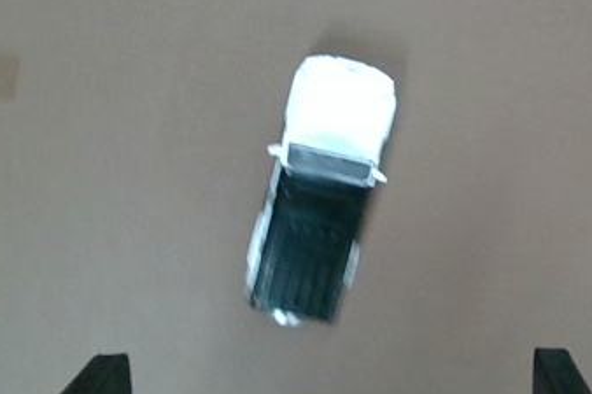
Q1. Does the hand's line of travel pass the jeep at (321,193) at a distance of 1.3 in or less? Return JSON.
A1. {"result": true}

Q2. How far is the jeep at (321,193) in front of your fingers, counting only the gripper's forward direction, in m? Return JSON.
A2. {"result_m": 0.165}

